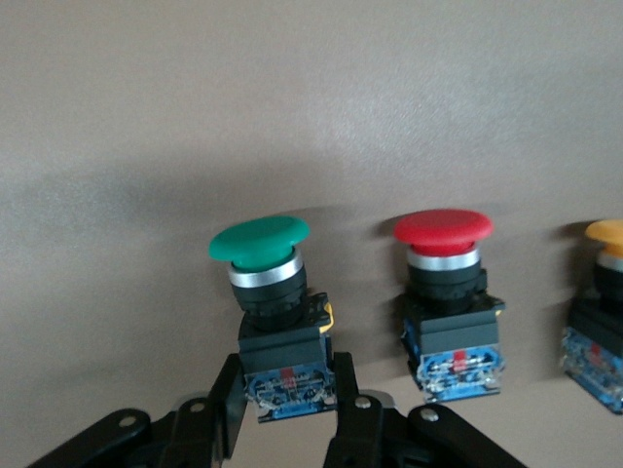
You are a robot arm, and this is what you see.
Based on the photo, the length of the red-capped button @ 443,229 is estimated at 38 millimeters.
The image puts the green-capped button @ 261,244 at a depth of 142 millimeters.
